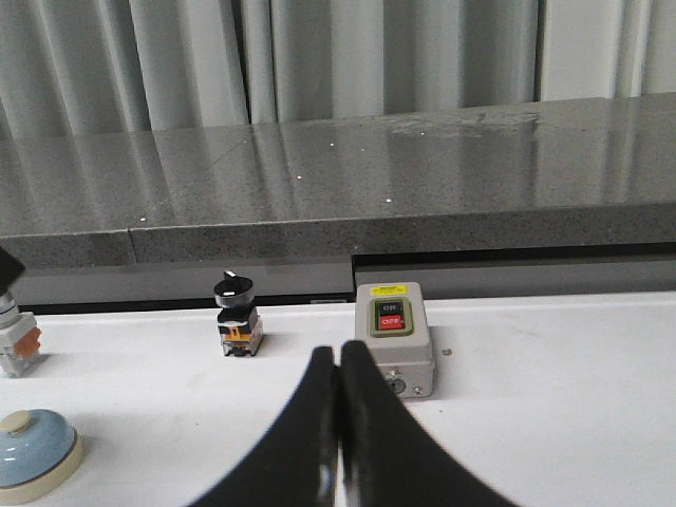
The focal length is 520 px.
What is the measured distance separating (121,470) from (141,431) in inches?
1.46

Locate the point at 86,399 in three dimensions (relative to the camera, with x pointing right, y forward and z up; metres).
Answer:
(-0.205, 0.434, -0.131)

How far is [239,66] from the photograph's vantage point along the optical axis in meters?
1.073

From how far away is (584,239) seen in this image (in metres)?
0.487

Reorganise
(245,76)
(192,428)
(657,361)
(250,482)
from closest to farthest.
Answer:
1. (250,482)
2. (192,428)
3. (657,361)
4. (245,76)

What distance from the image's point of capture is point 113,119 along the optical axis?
117.1cm

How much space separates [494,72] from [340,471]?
1007 mm

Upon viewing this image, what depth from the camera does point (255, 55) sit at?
1.051m

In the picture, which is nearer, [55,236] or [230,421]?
[230,421]

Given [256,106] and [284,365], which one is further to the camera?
[256,106]

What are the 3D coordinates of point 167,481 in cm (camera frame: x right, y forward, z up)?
(-11.1, 34.7, -15.9)

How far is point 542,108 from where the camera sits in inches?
38.90

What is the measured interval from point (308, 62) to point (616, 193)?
0.744 meters

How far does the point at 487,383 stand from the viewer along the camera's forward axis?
0.408 m

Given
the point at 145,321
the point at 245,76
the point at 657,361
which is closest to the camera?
the point at 657,361

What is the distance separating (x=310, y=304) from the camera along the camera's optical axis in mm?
556

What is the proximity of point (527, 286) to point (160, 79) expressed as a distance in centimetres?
88.9

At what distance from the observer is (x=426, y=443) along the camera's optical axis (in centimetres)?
7.5

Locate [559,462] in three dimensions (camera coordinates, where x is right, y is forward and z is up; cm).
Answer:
(14.3, 33.3, -14.0)

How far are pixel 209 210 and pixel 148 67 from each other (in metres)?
0.655

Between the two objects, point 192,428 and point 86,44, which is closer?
point 192,428

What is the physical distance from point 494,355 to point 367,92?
0.779m

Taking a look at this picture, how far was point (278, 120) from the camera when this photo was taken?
1.103m
